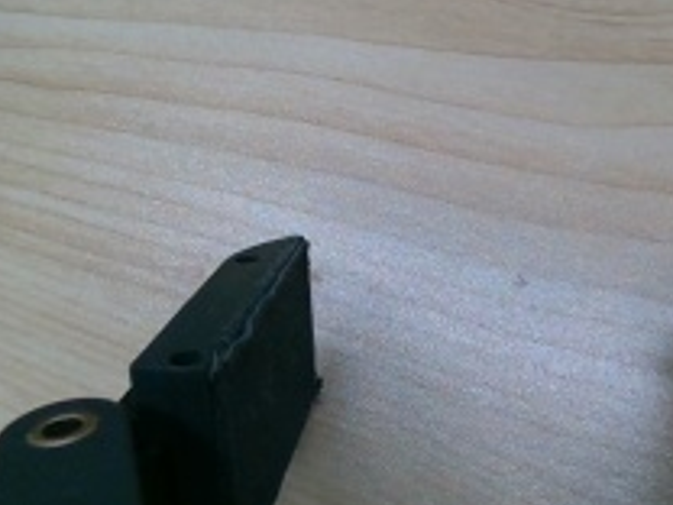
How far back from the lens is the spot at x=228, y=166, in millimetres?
I'd estimate 131 millimetres.
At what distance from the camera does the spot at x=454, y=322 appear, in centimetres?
Roughly 10.9 centimetres from the viewpoint.
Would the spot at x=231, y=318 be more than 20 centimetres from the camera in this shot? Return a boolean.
false
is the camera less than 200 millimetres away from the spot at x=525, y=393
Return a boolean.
true
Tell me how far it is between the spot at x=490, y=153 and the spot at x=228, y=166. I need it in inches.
Just about 1.8 inches.
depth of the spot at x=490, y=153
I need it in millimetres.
It's 124 millimetres away.
